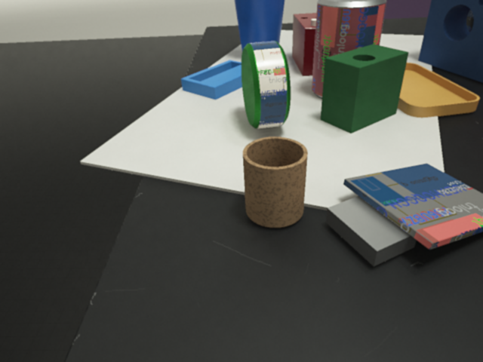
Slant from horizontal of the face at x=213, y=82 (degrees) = 0
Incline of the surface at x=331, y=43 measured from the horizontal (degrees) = 90
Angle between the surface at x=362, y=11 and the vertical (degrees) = 0
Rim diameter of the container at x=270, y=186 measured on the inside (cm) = 4
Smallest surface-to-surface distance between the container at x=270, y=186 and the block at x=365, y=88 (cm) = 12
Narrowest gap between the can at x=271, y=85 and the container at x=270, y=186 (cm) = 8
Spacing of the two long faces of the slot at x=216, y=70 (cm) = 2
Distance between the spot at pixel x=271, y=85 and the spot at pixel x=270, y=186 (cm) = 13
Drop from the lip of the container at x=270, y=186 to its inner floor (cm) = 5
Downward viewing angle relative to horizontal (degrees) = 34
